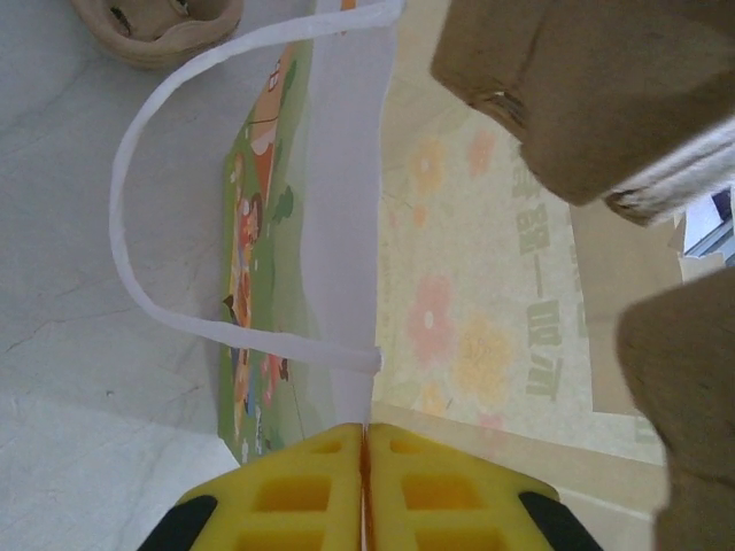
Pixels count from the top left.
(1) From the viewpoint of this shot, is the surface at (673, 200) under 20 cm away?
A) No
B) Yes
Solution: B)
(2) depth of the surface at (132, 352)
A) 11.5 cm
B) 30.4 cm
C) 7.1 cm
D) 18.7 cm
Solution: B)
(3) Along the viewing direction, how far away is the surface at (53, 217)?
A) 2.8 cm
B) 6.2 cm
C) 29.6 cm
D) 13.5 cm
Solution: C)
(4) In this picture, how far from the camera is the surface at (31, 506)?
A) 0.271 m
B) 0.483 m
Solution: A)
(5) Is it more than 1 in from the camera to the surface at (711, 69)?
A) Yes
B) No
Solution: A)
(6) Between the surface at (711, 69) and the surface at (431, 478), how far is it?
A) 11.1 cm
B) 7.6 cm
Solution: B)
